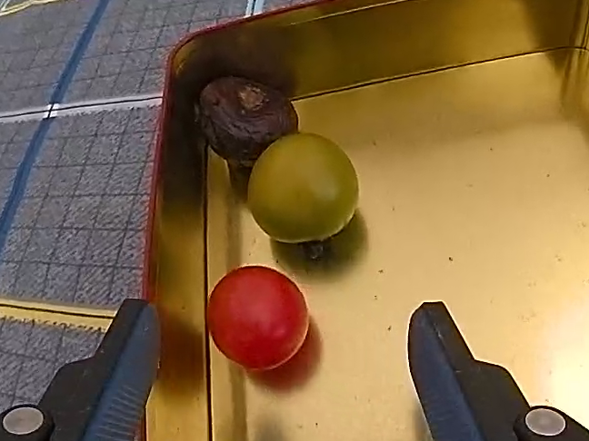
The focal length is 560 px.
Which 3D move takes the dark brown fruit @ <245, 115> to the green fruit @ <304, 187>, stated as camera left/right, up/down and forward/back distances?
2.0 cm to the right; 2.5 cm down; 2.8 cm back
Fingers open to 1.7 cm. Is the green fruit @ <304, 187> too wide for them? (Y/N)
Y
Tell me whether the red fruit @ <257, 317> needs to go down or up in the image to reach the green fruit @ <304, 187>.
up
